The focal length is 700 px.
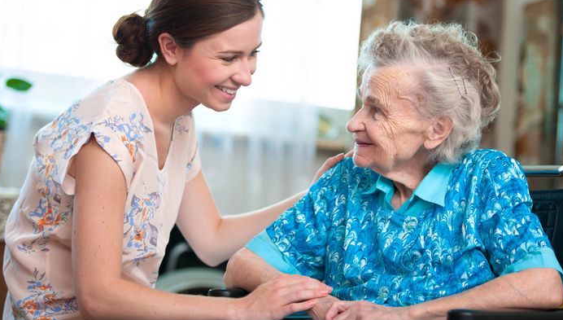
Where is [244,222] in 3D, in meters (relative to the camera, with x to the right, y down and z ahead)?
(-0.11, 0.18, 2.01)

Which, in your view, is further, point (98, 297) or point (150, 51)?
point (150, 51)

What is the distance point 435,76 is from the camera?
156 cm

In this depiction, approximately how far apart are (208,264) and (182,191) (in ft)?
0.93

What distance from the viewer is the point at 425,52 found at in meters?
1.59

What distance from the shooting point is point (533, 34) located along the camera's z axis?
3.95m

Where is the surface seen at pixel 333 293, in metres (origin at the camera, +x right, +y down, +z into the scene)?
(0.12, 0.32, 1.67)

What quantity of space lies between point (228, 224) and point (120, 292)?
0.64m

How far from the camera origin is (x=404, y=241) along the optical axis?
1571 millimetres

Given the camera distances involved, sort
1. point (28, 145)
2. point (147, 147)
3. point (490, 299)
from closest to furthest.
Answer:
point (490, 299) → point (147, 147) → point (28, 145)

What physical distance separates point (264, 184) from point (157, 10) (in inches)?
82.8

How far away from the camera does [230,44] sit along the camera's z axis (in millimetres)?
1605

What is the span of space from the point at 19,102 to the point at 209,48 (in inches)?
76.0

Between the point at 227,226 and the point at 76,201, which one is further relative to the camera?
the point at 227,226

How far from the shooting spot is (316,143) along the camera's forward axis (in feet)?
12.3

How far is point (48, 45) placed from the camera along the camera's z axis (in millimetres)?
3291

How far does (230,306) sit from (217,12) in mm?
647

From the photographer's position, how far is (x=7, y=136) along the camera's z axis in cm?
323

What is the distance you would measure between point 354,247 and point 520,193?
1.29 ft

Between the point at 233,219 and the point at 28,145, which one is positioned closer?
the point at 233,219

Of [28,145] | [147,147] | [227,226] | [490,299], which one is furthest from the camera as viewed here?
[28,145]

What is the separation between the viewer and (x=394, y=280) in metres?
1.56

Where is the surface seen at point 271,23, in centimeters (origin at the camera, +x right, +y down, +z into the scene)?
(-5, -70, 360)
